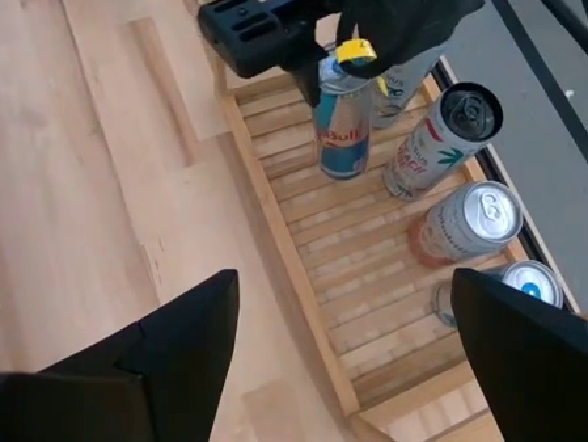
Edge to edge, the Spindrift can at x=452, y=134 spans 5.0cm.
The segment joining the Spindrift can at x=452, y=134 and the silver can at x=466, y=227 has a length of 7.9cm.
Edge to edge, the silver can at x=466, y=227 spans 5.9cm.
